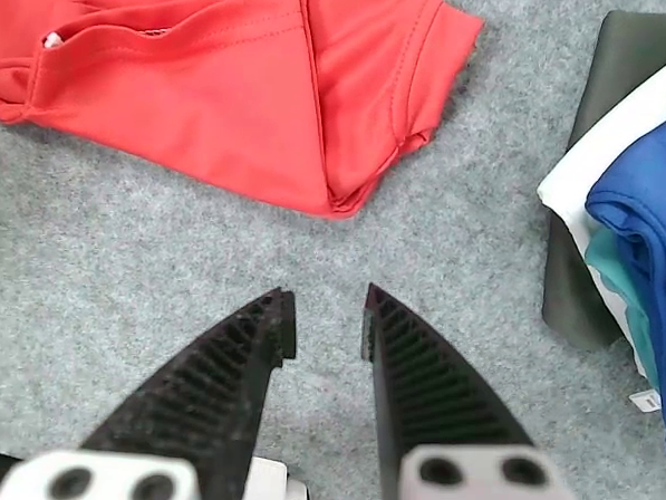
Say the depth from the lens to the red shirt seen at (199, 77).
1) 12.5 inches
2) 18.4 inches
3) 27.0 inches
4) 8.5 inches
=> 4
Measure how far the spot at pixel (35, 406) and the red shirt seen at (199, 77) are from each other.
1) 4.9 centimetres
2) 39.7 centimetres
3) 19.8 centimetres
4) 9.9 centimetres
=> 3
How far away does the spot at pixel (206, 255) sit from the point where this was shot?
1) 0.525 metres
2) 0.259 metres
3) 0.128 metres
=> 2
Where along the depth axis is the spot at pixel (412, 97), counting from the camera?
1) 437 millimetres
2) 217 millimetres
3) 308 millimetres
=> 2
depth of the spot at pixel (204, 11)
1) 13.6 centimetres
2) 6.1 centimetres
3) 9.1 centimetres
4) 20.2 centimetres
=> 4
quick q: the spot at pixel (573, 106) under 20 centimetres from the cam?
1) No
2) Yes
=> 1
